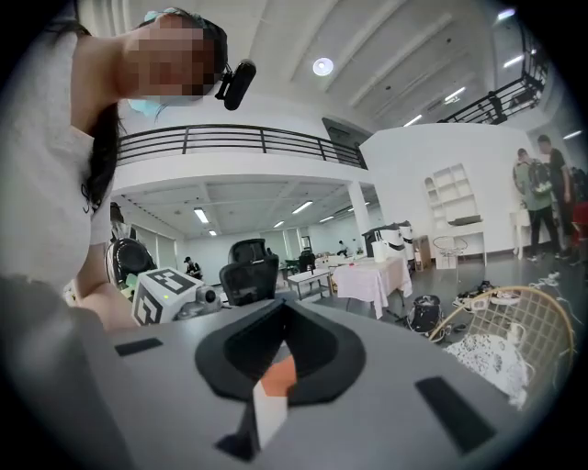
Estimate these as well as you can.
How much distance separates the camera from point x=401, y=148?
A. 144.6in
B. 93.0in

B

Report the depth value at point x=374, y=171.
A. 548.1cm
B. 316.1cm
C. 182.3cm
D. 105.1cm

B

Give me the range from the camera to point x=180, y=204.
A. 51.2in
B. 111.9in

B

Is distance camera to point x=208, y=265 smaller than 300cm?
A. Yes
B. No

B

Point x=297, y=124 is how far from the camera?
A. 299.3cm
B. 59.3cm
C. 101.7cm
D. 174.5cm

A

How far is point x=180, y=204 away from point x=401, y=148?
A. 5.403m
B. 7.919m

A

